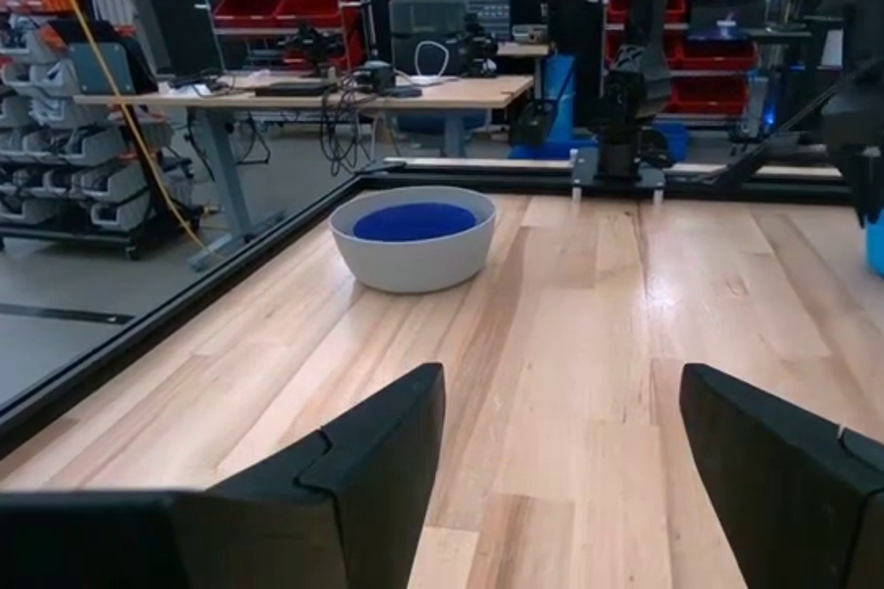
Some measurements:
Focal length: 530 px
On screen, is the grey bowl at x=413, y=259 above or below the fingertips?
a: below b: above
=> b: above
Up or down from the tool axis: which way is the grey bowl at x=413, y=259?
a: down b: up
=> a: down
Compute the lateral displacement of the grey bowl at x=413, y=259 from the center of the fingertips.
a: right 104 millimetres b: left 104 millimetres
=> b: left 104 millimetres
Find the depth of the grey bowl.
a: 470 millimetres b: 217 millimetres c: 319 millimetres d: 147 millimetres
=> a: 470 millimetres
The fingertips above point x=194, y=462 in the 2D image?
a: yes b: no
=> a: yes
